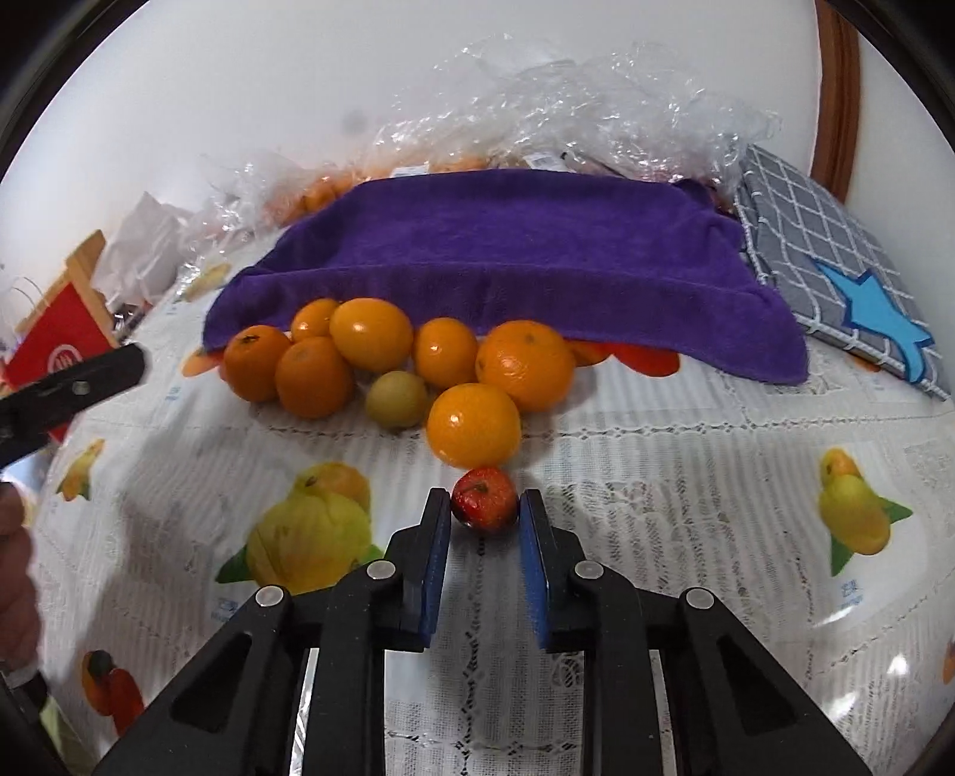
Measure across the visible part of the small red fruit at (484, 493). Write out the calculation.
True size ~ 2.2 cm
Opposite edges: (484, 467), (484, 532)
Size in the image = 532 - 467 = 65 px
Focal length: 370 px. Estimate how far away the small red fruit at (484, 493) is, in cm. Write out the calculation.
Depth = focal length * true size / size in the image = 370 * 2.2 / 65 = 12.5 cm
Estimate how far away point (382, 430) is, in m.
0.159
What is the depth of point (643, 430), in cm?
14.7
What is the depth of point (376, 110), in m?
0.375
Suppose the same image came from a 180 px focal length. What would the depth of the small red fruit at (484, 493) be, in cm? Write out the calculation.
Depth = focal length * true size / size in the image = 180 * 2.2 / 65 = 6.1 cm
